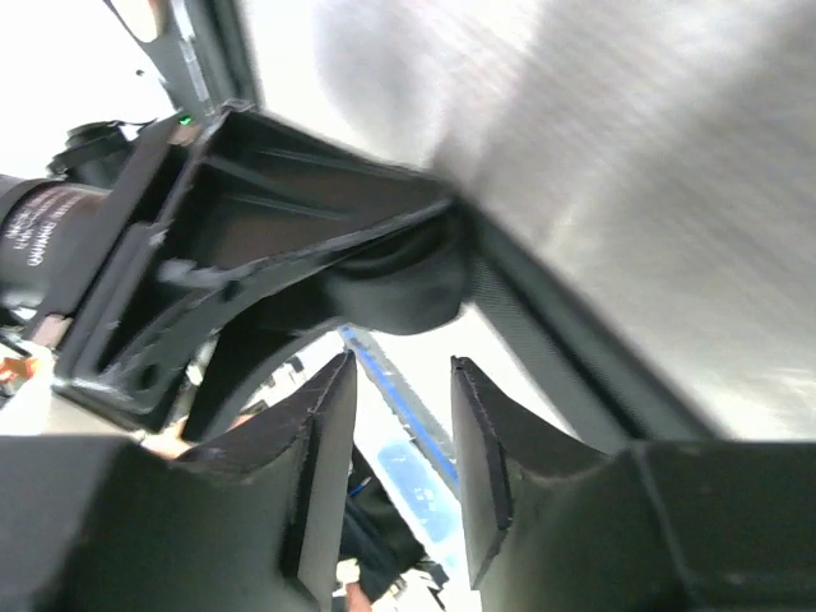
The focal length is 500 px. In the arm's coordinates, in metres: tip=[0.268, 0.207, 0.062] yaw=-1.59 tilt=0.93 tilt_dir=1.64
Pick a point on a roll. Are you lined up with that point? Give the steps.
Roll: pixel (399, 291)
Where the gripper would land if it went straight down: (530, 282)
Gap right in the image ~ -0.024 m
Gap up in the image ~ -0.002 m
Image right, in the arm's axes = (cos(yaw), sin(yaw)) = (cos(-1.59), sin(-1.59)) = (-0.019, -1.000)
Image up, in the arm's axes = (-sin(yaw), cos(yaw)) = (1.000, -0.019)
Move = gap right * image right + gap up * image up = -0.024 * (-0.019, -1.000) + (-0.002) * (1.000, -0.019) = (-0.002, 0.024) m
Target = tip + move = (0.268, 0.207) + (-0.002, 0.024) = (0.266, 0.231) m
Length of the move = sqrt((-0.002)**2 + 0.024**2) = 0.024 m
Lined up (within 0.02 m)? 0.024 >= 0.02, so no
